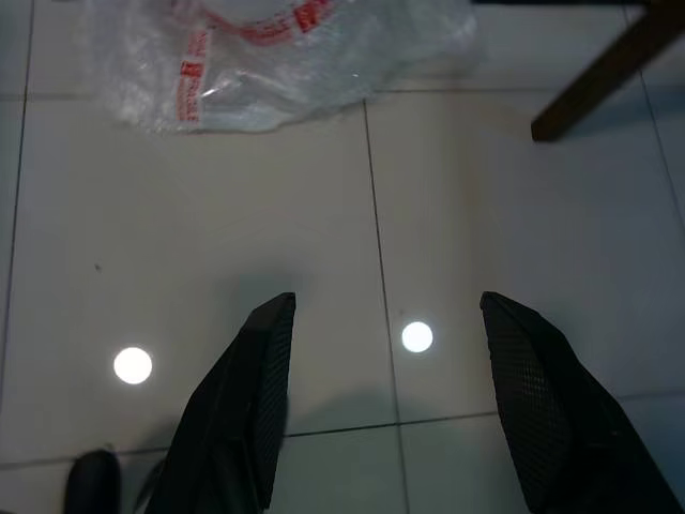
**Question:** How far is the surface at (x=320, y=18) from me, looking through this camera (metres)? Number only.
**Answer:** 0.614

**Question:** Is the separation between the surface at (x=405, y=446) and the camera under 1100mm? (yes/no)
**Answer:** Yes

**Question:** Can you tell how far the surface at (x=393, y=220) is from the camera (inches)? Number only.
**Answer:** 28.7

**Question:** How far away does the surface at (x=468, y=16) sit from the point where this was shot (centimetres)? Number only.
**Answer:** 76.5

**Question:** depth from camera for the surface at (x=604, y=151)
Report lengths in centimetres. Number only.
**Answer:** 84.8

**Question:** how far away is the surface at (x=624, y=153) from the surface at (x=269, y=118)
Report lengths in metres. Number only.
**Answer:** 0.689

